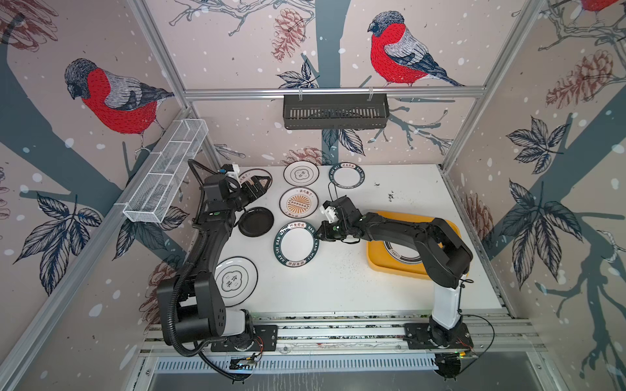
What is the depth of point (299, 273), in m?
0.88
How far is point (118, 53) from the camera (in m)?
0.68
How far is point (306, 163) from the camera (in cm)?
123.2
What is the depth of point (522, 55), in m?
0.80
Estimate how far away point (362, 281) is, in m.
0.86
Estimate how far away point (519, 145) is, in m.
0.78
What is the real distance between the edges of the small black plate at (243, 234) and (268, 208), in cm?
14.7
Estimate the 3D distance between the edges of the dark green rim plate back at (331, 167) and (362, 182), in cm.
17.7
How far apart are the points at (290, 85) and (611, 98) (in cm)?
90.1
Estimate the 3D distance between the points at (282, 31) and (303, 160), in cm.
57.6
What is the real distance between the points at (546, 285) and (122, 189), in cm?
127.3
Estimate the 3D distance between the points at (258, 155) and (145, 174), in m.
0.56
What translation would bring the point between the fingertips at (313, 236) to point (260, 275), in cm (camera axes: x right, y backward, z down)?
-19.8, 2.5, 13.7
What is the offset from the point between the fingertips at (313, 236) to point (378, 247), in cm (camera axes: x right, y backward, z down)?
24.7, 0.1, 4.2
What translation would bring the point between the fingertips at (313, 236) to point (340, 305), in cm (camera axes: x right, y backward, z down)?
9.2, 9.7, 21.3
